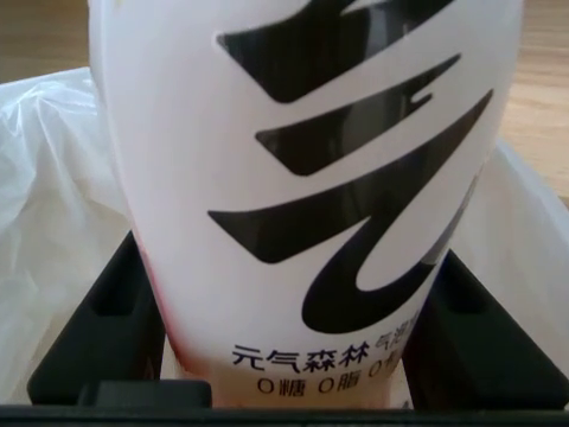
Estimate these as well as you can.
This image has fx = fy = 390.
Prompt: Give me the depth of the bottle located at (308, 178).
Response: 53 millimetres

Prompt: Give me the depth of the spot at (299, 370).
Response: 74 millimetres

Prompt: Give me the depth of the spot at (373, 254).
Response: 63 millimetres

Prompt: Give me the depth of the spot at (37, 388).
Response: 61 millimetres

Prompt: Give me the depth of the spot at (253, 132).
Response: 49 millimetres

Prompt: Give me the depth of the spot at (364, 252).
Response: 62 millimetres

